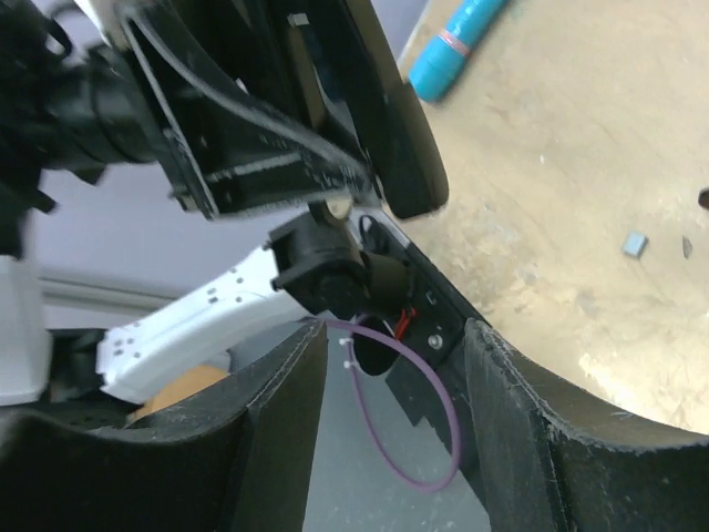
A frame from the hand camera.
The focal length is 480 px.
[request] Measure how far the spot at pixel (386, 103) and the spot at pixel (396, 432) are from each other. I need it in centimeters. Roughly is fine. Answer in JSON.
[reply] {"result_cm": 36}
[request] How far back from the lens is the spot at pixel (396, 432), in centimeters? Roughly is fine. Answer in JSON.
[reply] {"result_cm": 48}
[request] Find the depth of the spot at pixel (12, 141). I need it in centimeters. Roughly is fine. Answer in JSON.
[reply] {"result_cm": 27}
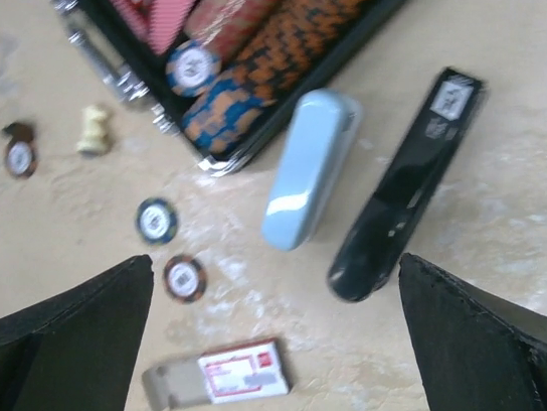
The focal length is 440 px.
[request] Measure how far the spot at pixel (295, 180) and the spot at pixel (126, 182) are from each other. I need it in centimeters. Roughly is fine. Answer in JSON.
[reply] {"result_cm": 17}
[request] How far back from the lens is the spot at pixel (126, 182), in centimeters? Roughly is fine. Answer in JSON.
[reply] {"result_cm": 37}
[request] Find the depth of the spot at pixel (369, 353). I need it in centimeters. Roughly is fine. Answer in JSON.
[reply] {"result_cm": 30}
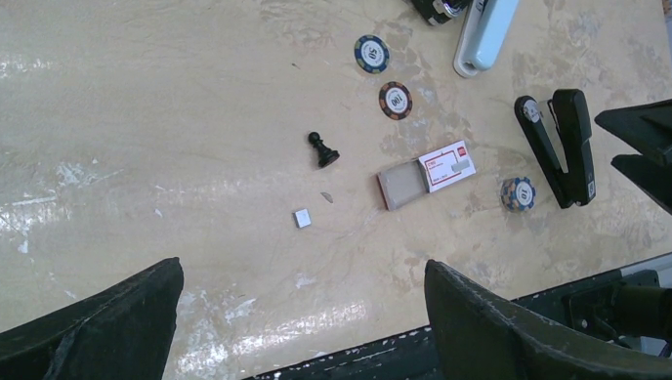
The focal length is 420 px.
[request] Measure how far the spot at pixel (416, 323) and the spot at pixel (493, 300) are from each other. I need it in centimeters. Roughly is fine. Answer in JSON.
[reply] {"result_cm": 34}
[request] How far back from the lens is the spot at pixel (342, 369), in centimeters? Roughly is fine. Answer in JSON.
[reply] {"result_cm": 37}
[request] Find the depth of the spot at pixel (657, 160). I need it in centimeters. Roughly is fine. Answer in JSON.
[reply] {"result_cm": 35}
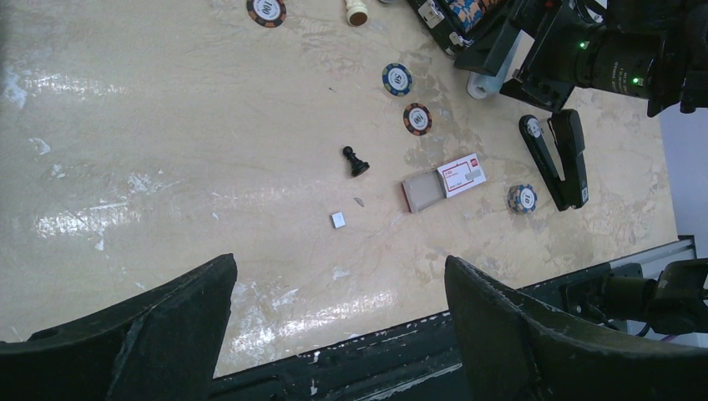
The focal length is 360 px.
[request] Measure how far the spot at pixel (326, 114) and the spot at pixel (660, 42) are from each other. I need it in centimeters. Roughly is fine. Answer in JSON.
[reply] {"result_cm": 29}
[request] How far back from the lens is the spot at pixel (649, 63), in centimeters? Roughly is fine. Answer in JSON.
[reply] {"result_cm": 29}
[request] Find the depth of the spot at pixel (326, 114). I need it in centimeters. Roughly is fine. Answer in JSON.
[reply] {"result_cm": 38}
